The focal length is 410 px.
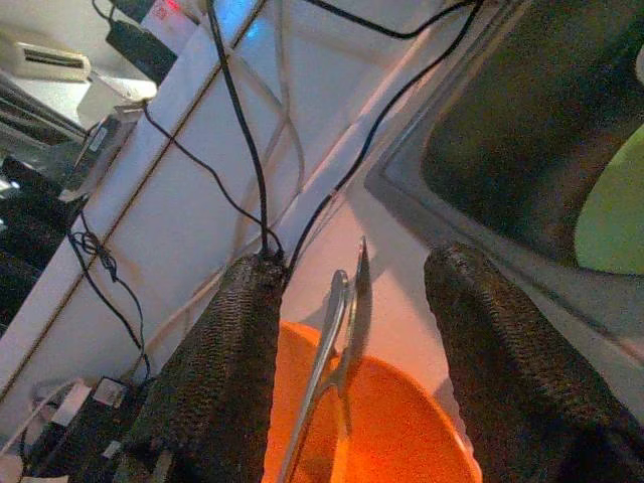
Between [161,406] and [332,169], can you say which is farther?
[332,169]

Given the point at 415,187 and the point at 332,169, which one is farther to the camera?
the point at 332,169

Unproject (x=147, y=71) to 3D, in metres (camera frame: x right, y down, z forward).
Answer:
(-0.210, -0.201, 0.475)

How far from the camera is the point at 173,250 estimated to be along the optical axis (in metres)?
0.49

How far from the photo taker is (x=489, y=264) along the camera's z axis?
8.9 centimetres

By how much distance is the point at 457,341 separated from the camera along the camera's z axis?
8.8 cm

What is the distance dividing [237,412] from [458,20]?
489 mm

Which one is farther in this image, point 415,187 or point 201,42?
point 201,42

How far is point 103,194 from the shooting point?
455 millimetres

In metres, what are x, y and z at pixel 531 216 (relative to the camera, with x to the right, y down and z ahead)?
(0.199, -0.025, 0.392)

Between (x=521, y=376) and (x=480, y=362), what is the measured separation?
0.044 ft

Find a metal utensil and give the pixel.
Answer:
[336, 342]

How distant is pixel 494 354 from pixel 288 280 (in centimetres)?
39.8

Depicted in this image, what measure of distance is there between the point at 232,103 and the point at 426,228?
23.4 centimetres

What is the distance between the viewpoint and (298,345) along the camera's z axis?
0.21 m

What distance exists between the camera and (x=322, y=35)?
0.43m

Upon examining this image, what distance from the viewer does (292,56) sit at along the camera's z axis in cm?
43.2

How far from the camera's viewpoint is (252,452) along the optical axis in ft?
0.23
